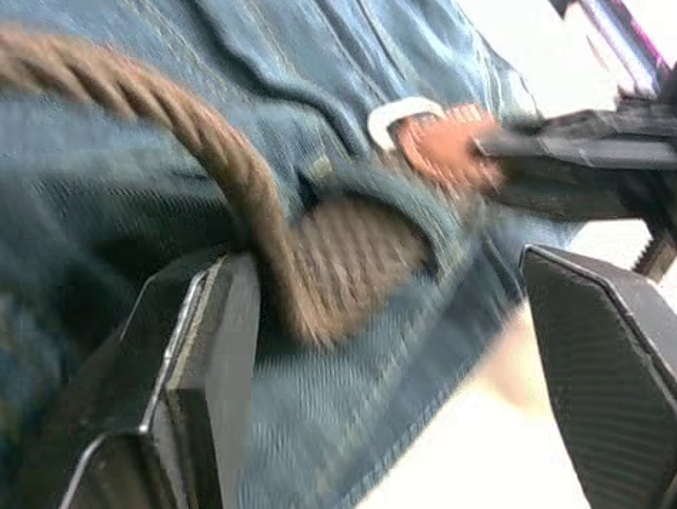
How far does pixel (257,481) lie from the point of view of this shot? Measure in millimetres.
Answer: 105
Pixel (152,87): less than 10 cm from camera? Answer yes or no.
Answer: yes
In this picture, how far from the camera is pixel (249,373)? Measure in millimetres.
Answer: 83
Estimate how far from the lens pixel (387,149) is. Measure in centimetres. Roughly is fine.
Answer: 17
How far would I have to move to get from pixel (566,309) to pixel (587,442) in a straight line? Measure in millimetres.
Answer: 20
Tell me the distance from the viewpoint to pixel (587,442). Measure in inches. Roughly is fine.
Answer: 3
